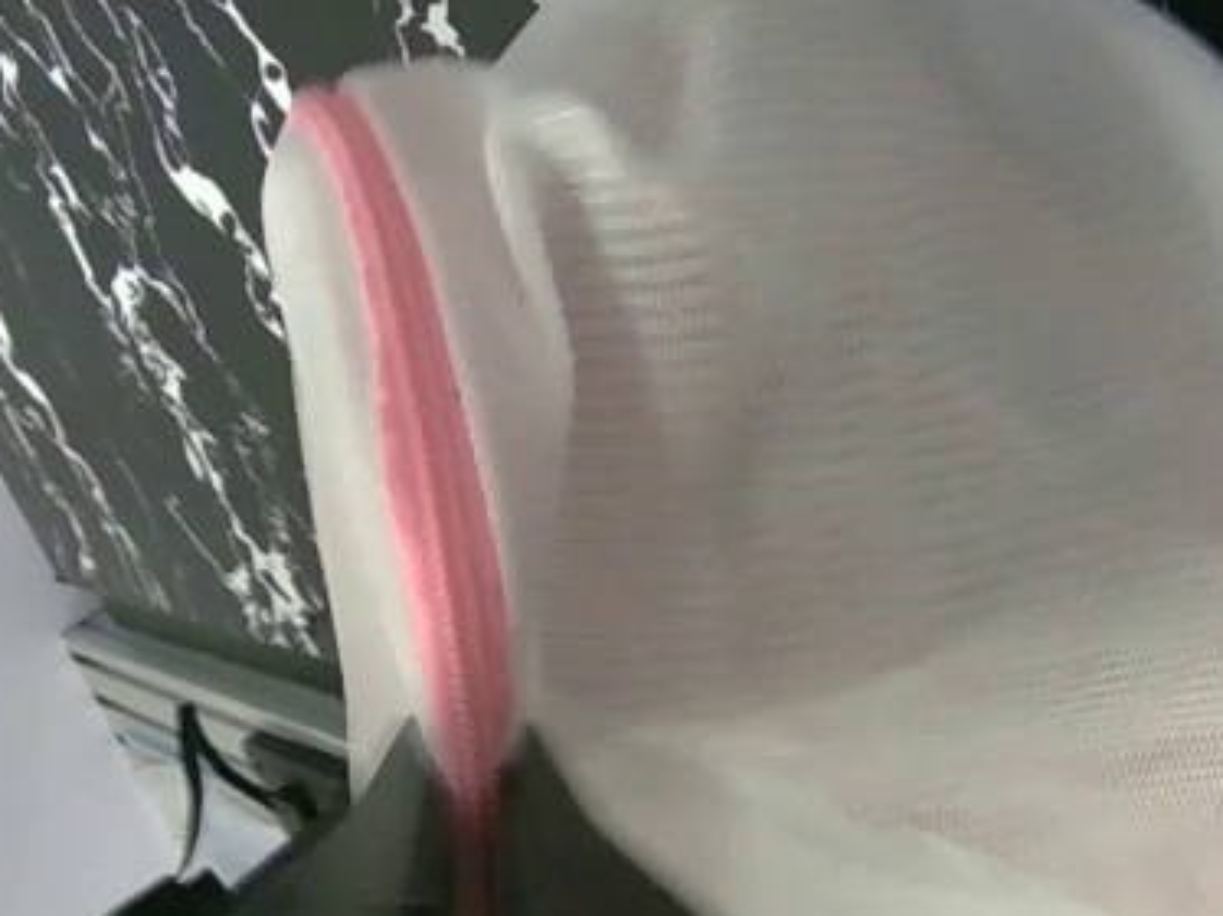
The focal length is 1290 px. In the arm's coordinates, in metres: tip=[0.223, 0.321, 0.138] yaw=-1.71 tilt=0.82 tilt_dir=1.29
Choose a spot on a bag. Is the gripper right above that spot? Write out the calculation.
Bag: pixel (933, 440)
Going straight down, the gripper lands at: (1025, 335)
Offset right in the picture ≈ 0.020 m, after correcting for the viewing angle (in raw pixels, the point is left of the landing spot)
Offset up in the picture ≈ 0.026 m, after correcting for the viewing angle (in raw pixels, the point is below the landing spot)
Picture right, in the arm's axes = (cos(yaw), sin(yaw)) = (cos(-1.71), sin(-1.71)) = (-0.139, -0.990)
Picture up, in the arm's axes = (-sin(yaw), cos(yaw)) = (0.990, -0.139)
Move = offset right · picture right + offset up · picture up = 0.020 · (-0.139, -0.990) + 0.026 · (0.990, -0.139) = (0.023, -0.023) m
New position = tip + move = (0.223, 0.321) + (0.023, -0.023) = (0.246, 0.298) m
Distance to move = √(0.023² + (-0.023)²) = 0.033 m
Lined up (within 0.02 m)? 0.033 ≥ 0.02, so no
